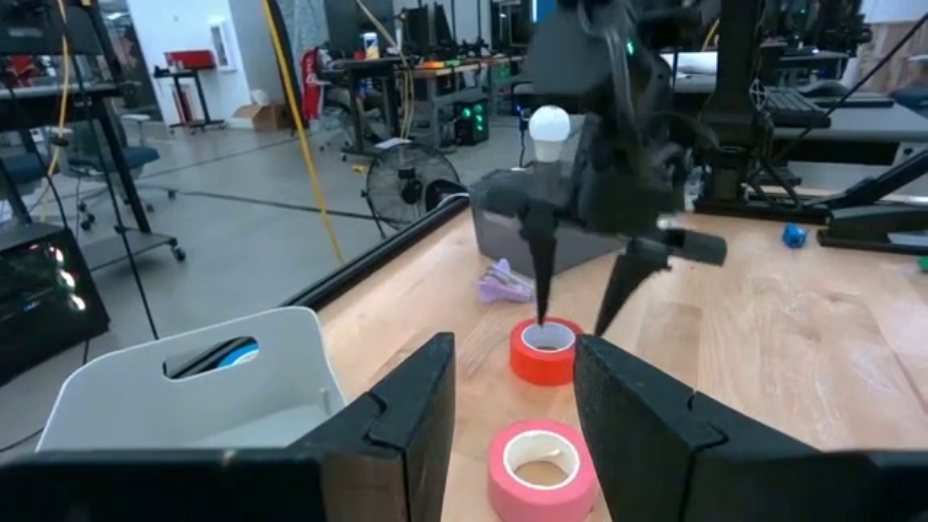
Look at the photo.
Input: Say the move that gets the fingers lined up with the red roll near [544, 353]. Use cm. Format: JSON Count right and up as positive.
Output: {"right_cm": 4.7, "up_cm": -12.6}
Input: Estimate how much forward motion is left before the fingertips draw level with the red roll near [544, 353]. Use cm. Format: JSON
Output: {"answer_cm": 21.3}
